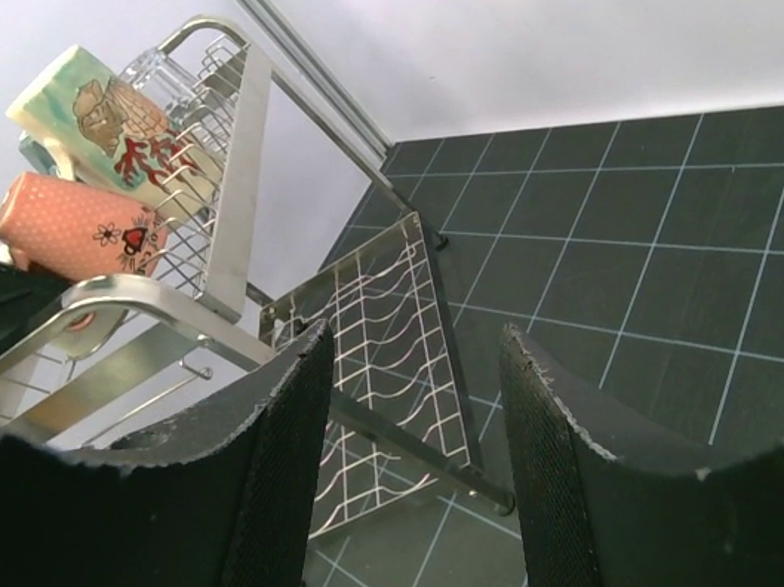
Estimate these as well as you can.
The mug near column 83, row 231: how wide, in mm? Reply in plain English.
My estimate is 60 millimeters.

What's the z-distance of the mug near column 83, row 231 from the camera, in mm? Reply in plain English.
That's 361 millimeters.

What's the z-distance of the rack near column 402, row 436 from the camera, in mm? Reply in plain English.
436 millimeters from the camera.

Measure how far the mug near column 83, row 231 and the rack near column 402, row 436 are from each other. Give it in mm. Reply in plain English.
~258 millimeters

